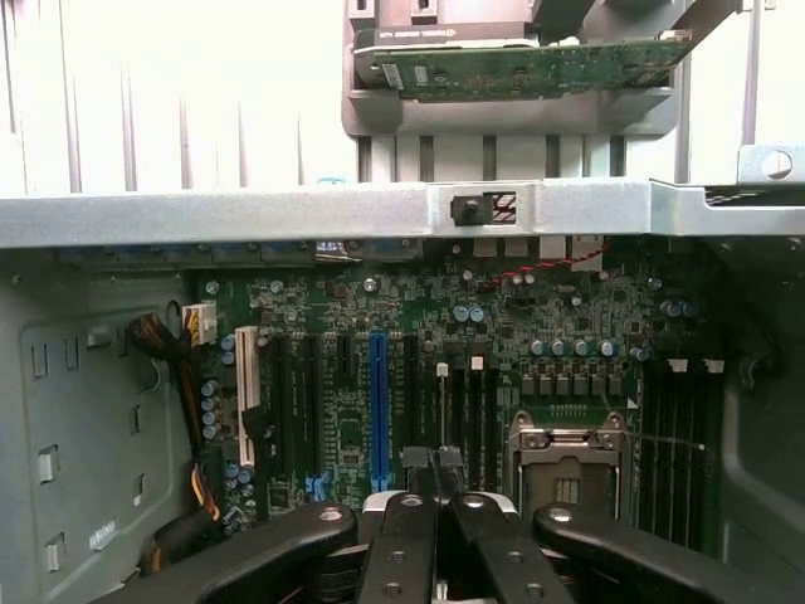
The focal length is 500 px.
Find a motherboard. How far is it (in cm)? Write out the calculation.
Position in the image: (482, 349)
Edge pixels: (203, 380), (680, 391)
Apparent span = √((680 - 203)² + (391 - 380)²) = 477 px
Actual span ≈ 30.0 cm
Depth = focal length × actual span / apparent span = 500 × 30.0 / 477 = 31.4 cm
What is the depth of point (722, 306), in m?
0.295
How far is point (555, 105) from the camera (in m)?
0.304
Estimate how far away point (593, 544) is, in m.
0.090
